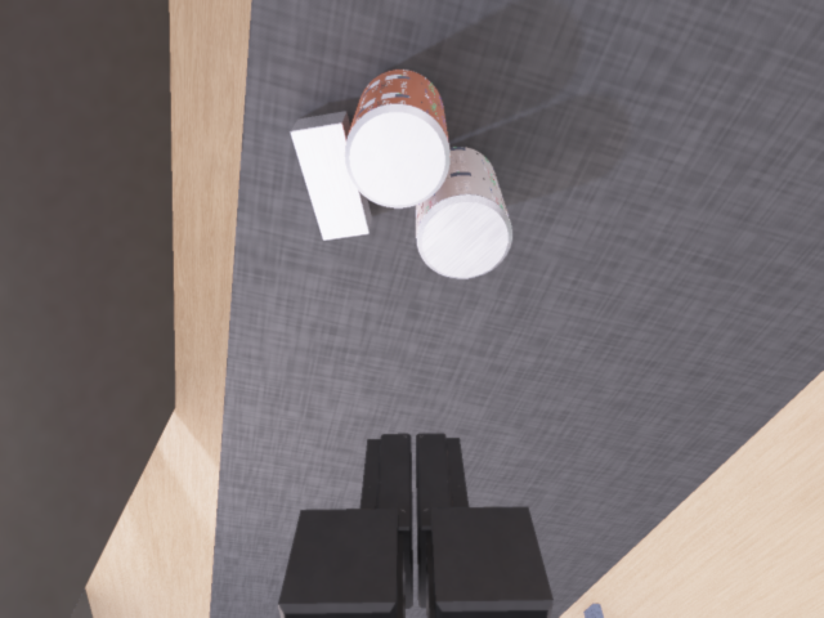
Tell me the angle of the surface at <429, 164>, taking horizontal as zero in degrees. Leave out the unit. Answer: 0
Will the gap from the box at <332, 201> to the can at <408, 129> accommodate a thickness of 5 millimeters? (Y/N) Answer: Y
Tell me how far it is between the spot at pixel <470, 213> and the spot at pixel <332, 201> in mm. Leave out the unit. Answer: 139
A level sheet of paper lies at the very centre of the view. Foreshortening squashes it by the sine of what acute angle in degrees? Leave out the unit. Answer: 53
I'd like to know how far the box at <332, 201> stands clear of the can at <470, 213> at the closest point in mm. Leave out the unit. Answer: 49
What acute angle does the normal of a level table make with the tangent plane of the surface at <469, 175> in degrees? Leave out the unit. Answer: 0
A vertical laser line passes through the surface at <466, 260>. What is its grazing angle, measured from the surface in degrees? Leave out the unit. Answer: 90
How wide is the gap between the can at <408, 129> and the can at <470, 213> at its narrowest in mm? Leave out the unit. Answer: 7
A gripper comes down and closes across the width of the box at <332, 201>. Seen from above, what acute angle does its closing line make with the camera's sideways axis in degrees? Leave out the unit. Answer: 10
